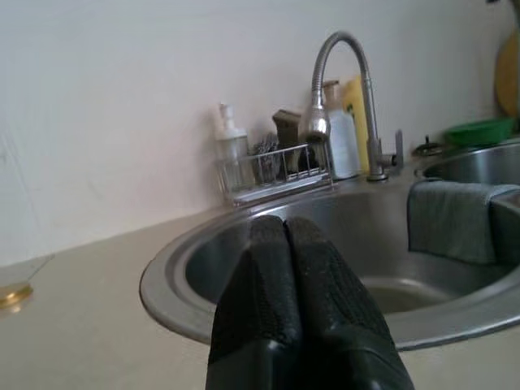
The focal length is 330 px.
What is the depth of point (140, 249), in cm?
46.9
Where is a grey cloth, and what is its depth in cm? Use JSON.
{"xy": [448, 211], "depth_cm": 44.5}
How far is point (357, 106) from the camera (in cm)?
66.3
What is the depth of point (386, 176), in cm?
59.9
